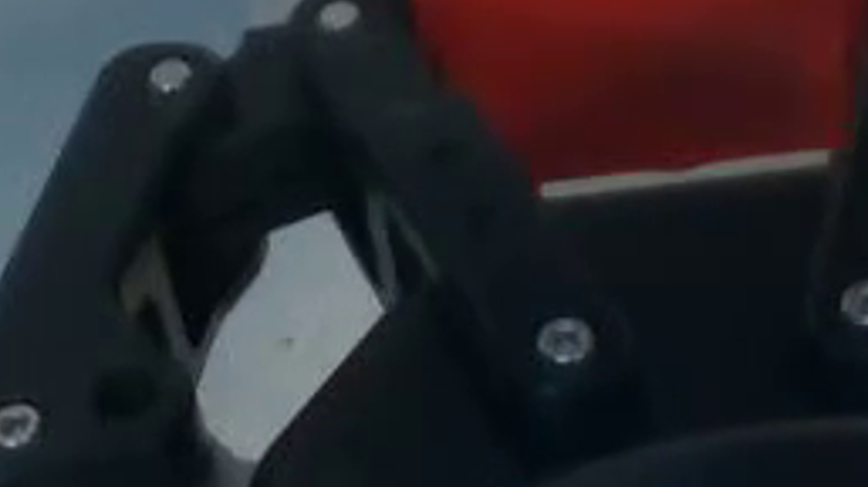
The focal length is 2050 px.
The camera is 229 mm above the tabletop.
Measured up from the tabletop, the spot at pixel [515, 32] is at 53 mm.
